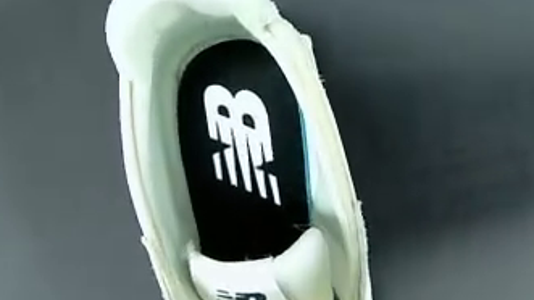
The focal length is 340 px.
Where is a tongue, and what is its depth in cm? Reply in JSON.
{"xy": [249, 292], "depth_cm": 10.0}
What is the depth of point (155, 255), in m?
0.114
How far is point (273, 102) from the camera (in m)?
0.147
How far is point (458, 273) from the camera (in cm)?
21.6
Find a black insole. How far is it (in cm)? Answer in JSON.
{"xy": [241, 137], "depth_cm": 15.3}
